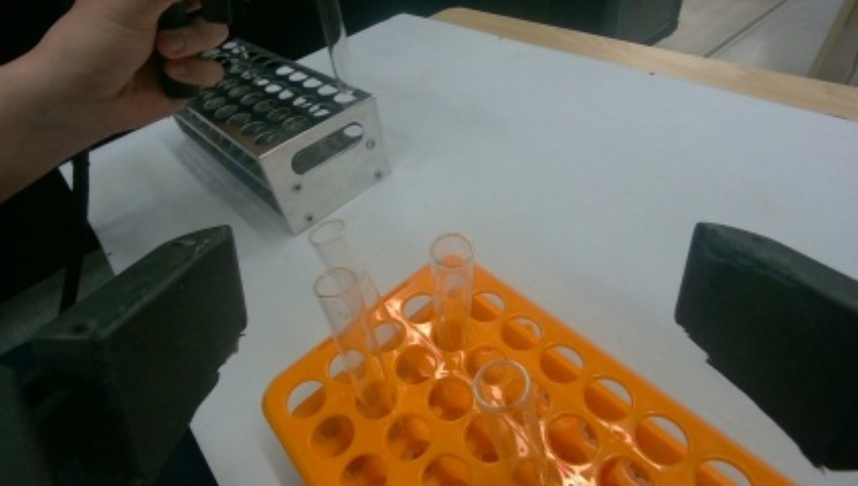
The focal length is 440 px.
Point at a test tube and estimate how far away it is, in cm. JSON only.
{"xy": [452, 252], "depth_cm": 15.4}
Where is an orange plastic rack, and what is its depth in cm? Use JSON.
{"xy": [626, 440], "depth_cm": 16.2}
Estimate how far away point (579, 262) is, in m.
0.287
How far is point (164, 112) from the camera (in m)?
0.324
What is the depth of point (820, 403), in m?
0.062
